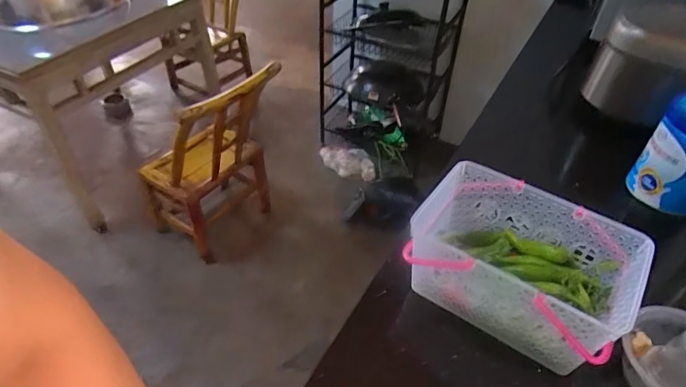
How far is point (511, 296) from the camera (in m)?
0.55
